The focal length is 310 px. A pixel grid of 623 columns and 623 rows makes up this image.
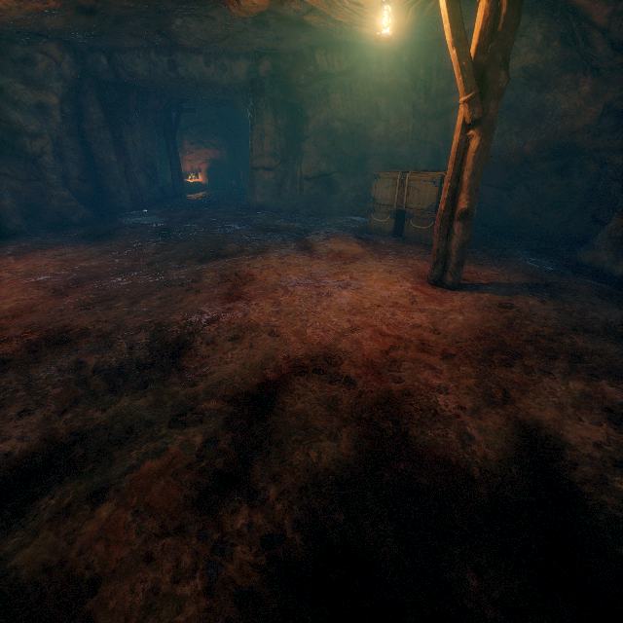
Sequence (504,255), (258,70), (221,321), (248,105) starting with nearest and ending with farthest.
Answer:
(221,321) < (504,255) < (258,70) < (248,105)

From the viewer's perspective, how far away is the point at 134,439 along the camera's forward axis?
8.31ft

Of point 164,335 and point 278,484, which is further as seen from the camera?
point 164,335

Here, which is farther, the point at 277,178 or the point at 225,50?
the point at 277,178

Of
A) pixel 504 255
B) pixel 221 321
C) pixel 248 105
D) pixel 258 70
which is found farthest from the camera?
pixel 248 105

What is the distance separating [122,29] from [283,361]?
10966 mm

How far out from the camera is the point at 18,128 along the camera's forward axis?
9328 mm

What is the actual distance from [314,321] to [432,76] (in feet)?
32.2

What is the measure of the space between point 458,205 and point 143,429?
203 inches

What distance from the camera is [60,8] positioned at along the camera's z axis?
20.1ft

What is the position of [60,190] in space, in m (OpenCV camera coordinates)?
(-8.39, -4.05, 10.42)

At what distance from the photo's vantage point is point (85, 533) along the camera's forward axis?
1.88 m

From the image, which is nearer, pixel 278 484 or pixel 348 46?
pixel 278 484

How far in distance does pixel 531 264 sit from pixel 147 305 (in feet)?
24.7

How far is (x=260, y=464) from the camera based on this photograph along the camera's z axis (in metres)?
2.32

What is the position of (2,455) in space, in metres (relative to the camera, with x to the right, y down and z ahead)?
(-2.39, 1.11, 2.41)

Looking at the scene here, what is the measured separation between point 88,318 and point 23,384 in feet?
4.38

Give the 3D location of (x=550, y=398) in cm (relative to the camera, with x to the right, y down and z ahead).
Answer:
(232, 85, 303)

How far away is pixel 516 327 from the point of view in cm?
429

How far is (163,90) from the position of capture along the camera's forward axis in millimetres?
12906

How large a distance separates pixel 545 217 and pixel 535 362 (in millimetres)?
7313

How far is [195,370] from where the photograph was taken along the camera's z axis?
3.41 m

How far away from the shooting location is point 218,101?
15.8 metres
